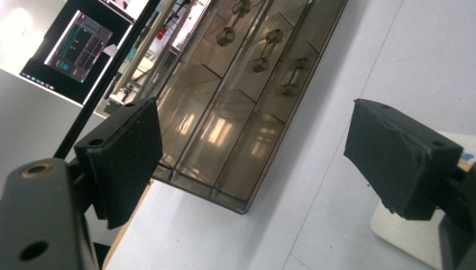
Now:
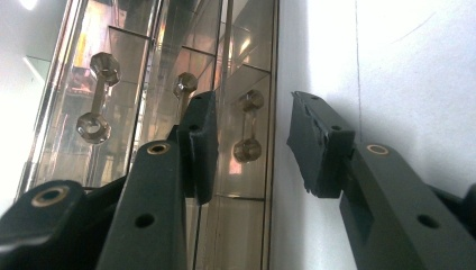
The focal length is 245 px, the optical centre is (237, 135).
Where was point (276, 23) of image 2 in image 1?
[335, 23]
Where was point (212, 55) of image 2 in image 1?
[292, 26]
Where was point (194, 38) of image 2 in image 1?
[289, 11]
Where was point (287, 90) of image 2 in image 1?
[325, 67]
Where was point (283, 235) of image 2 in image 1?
[290, 143]
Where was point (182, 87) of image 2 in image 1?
[275, 36]
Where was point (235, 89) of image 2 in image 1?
[297, 52]
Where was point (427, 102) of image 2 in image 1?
[394, 90]
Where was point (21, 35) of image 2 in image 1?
out of view
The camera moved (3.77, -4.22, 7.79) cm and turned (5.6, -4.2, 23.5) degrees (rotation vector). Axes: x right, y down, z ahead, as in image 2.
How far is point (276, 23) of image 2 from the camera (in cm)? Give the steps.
Match in image 1: (335, 23)
Lens distortion: small
Without the rotation = (335, 23) rotated by (-5.6, 4.2, -23.5) degrees = (303, 16)
Shift in x = 303 − 276 = 27 px
Pixels from centre = 303 − 237 = 66 px
Depth = (focal length × move right − pixels from centre × move ahead) / shift = (245 × 3.77 − 66 × 7.79) / 27 = (923.65 − 514.14) / 27 = 409.51 / 27 = 15.2 cm
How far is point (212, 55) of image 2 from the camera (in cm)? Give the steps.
Match in image 1: (292, 26)
Lens distortion: small
Without the rotation = (292, 26) rotated by (-5.6, 4.2, -23.5) degrees = (266, 36)
Shift in x = 266 − 212 = 54 px
Pixels from centre = 266 − 237 = 29 px
Depth = (focal length × move right − pixels from centre × move ahead) / shift = (245 × 3.77 − 29 × 7.79) / 54 = (923.65 − 225.91) / 54 = 697.74 / 54 = 12.9 cm
